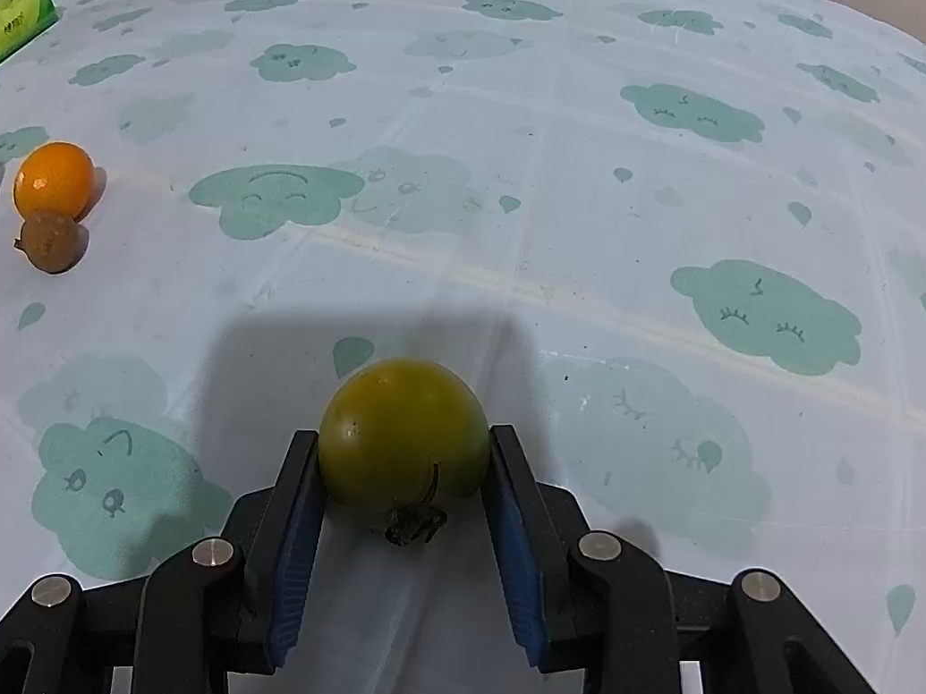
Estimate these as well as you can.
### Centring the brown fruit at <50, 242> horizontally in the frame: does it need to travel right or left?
right

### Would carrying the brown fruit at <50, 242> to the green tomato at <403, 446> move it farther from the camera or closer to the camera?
closer

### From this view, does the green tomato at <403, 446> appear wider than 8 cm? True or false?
false

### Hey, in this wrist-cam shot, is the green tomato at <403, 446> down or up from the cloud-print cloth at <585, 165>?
down

